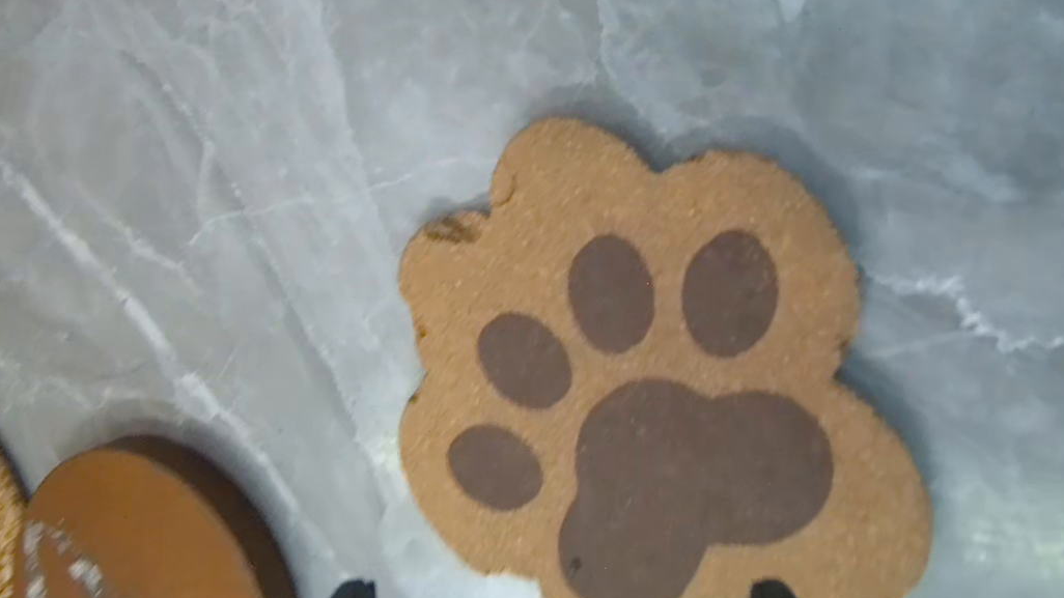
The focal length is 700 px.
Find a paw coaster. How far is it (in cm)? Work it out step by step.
Position in the image: (662, 415)
Endpoints: (426, 515), (856, 290)
Apparent size = √((856 - 426)² + (515 - 290)²) = 485 px
Real size ≈ 11.4 cm
Depth = focal length × real size / apparent size = 700 × 11.4 / 485 = 16.5 cm
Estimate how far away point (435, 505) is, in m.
0.175
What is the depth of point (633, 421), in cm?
15.7
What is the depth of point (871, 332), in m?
0.144
